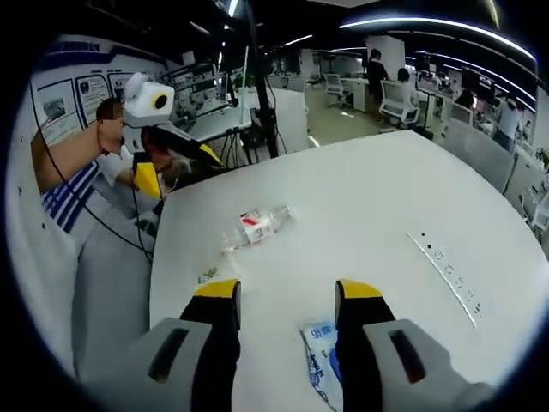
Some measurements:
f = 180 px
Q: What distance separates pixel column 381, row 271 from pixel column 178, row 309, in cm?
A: Approximately 38 cm
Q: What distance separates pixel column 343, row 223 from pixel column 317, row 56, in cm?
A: Approximately 553 cm
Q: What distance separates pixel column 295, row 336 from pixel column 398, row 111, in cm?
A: Approximately 283 cm
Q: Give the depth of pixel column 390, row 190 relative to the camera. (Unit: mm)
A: Approximately 433 mm
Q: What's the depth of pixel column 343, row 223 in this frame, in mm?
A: Approximately 372 mm
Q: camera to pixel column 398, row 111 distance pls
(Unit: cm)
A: Approximately 200 cm
